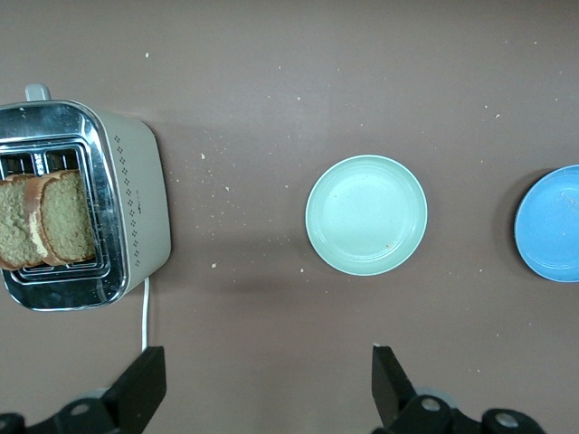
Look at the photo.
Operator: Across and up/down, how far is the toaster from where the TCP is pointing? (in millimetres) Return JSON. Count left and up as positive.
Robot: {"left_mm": 263, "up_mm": 138}
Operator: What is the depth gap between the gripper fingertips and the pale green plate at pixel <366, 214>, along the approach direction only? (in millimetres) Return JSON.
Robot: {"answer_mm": 427}
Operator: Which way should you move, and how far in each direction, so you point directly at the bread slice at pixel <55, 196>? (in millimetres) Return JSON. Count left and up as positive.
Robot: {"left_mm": 249, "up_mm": 70}
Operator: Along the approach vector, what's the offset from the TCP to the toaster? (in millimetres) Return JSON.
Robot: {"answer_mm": 238}
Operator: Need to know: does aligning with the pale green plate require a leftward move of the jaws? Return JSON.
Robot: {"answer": false}
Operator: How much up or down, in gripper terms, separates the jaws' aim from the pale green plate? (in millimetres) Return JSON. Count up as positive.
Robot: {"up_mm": 35}
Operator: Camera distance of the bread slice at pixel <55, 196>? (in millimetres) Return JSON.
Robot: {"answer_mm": 379}
